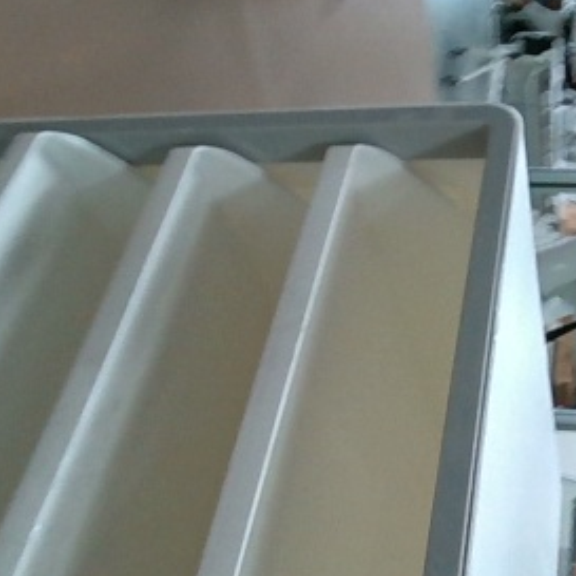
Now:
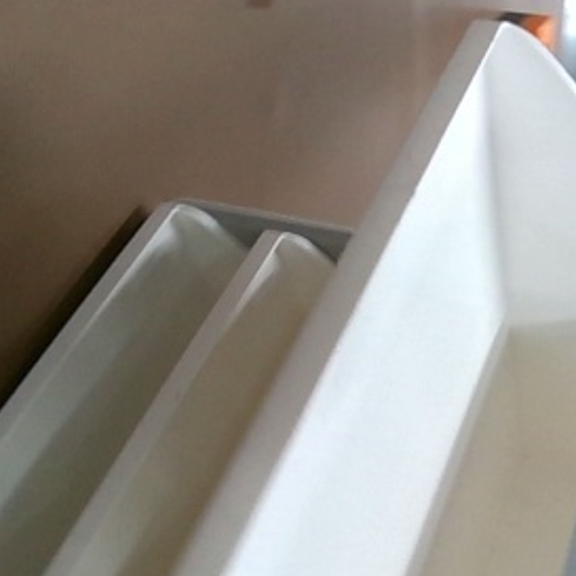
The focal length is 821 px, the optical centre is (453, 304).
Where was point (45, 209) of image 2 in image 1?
out of view
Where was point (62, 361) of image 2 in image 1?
out of view
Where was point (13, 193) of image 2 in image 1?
out of view
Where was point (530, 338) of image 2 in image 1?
[372, 199]
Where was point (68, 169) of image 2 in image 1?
out of view
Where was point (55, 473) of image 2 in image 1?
out of view
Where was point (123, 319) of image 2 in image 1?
out of view
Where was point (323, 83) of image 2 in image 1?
out of view
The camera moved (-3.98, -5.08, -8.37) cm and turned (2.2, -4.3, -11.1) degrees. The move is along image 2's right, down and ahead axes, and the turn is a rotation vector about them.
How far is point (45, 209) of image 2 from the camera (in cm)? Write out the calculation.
Match in image 1: out of view, so can't triangulate
Depth by eye ≈ 38.8 cm
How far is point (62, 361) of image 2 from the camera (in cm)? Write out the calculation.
Match in image 1: out of view, so can't triangulate
Depth by eye ≈ 39.8 cm
